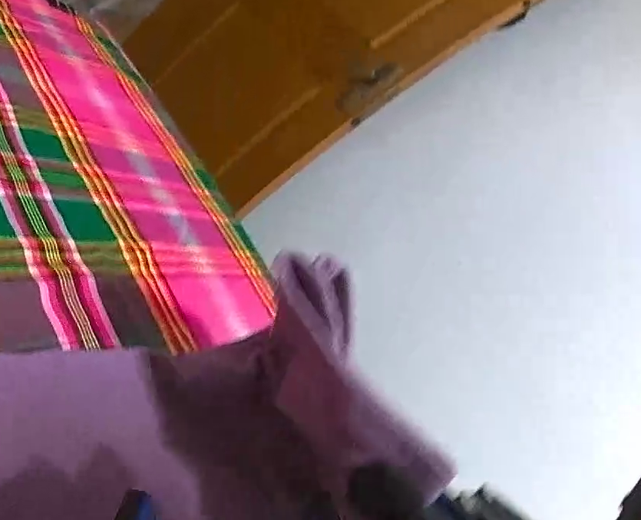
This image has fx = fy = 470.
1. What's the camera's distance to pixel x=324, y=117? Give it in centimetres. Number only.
117.6
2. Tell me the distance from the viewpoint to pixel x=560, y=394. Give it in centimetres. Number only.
110.3
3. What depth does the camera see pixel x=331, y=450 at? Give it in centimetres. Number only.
16.2
